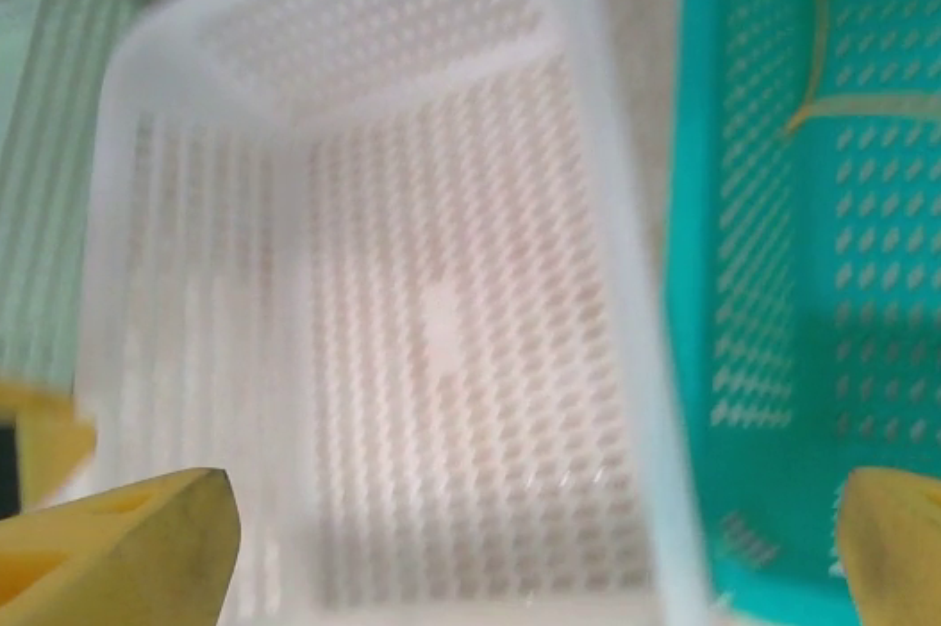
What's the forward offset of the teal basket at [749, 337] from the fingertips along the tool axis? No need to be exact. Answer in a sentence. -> The approach-axis offset between the TCP and the teal basket at [749, 337] is 13 centimetres.
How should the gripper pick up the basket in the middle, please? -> Grip it gently by the rim.
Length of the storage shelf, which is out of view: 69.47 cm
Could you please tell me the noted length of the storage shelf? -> The storage shelf's noted length is 69.47 cm.
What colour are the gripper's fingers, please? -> Yellow.
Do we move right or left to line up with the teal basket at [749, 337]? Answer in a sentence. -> In the photo, the teal basket at [749, 337] is found to the right of the gripper.
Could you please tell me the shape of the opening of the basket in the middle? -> It is roughly rectangular with rounded corners.
